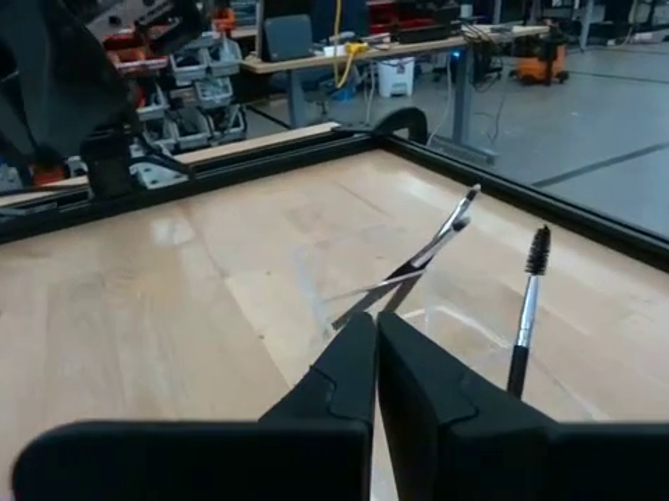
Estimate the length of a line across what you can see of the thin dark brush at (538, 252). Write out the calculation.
Physical size: about 2.1 cm
Edges: (534, 275), (544, 226)
Size in the image = sqrt((544 - 534)^2 + (275 - 226)^2) = 50 px
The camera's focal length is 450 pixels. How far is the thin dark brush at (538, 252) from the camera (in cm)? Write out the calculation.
Depth = focal length * physical size / size in the image = 450 * 2.1 / 50 = 18.9 cm
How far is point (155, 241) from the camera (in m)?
0.466
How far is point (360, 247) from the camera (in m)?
0.425
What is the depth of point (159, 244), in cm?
46.0
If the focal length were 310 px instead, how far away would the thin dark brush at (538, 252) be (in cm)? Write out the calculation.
Depth = focal length * physical size / size in the image = 310 * 2.1 / 50 = 13.0 cm
